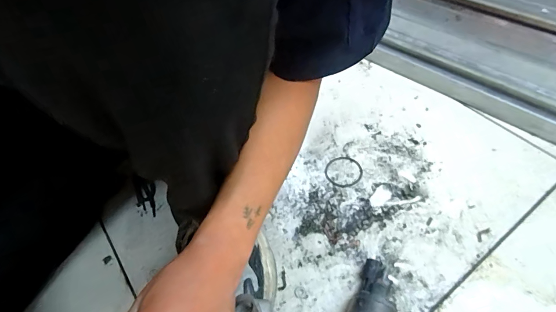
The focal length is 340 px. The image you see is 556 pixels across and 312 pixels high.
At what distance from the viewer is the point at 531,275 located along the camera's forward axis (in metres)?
0.419

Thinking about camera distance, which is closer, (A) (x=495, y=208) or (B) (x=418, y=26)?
(A) (x=495, y=208)

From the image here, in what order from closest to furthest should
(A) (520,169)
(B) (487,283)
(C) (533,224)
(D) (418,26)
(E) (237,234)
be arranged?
(E) (237,234) → (B) (487,283) → (C) (533,224) → (A) (520,169) → (D) (418,26)

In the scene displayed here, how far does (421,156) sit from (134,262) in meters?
0.463

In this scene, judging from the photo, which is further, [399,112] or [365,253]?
[399,112]

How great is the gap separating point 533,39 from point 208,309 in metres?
0.554

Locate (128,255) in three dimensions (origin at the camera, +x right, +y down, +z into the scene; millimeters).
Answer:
(-212, 141, 479)

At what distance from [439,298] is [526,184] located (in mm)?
231

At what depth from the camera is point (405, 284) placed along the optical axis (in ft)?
1.391

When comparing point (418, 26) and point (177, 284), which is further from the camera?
point (418, 26)

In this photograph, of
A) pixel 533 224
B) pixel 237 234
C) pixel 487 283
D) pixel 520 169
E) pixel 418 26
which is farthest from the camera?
pixel 418 26

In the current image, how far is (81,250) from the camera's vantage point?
496 millimetres

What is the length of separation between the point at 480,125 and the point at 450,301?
317 millimetres

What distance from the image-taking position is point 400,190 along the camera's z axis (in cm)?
51.0

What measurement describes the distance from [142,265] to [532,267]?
51.2 centimetres

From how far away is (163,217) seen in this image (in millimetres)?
518

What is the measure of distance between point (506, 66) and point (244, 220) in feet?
1.627

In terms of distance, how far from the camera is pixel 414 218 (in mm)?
478

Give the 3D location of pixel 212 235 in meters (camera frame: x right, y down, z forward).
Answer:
(-0.057, 0.068, 0.291)

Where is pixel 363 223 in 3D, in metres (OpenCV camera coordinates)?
(0.121, 0.096, 0.480)

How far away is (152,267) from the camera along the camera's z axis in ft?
1.533

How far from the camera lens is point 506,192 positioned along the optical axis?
497mm

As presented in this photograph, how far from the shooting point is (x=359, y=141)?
0.574 m
